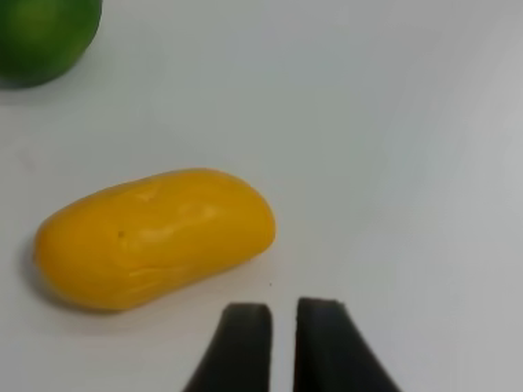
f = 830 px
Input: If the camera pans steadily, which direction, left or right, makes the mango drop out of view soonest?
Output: right
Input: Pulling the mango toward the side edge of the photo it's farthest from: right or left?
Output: right
